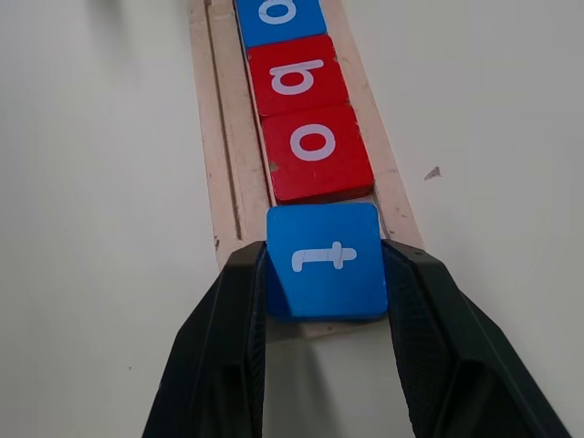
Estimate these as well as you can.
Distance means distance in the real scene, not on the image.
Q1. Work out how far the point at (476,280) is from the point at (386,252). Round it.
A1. 4 centimeters

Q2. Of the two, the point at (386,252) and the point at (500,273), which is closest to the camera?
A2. the point at (386,252)

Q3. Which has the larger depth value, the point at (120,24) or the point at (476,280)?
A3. the point at (120,24)

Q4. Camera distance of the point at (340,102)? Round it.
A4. 12 centimeters

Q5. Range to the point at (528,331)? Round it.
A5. 11 centimeters

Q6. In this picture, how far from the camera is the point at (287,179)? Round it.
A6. 11 centimeters

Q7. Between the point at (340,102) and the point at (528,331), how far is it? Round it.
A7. 9 centimeters

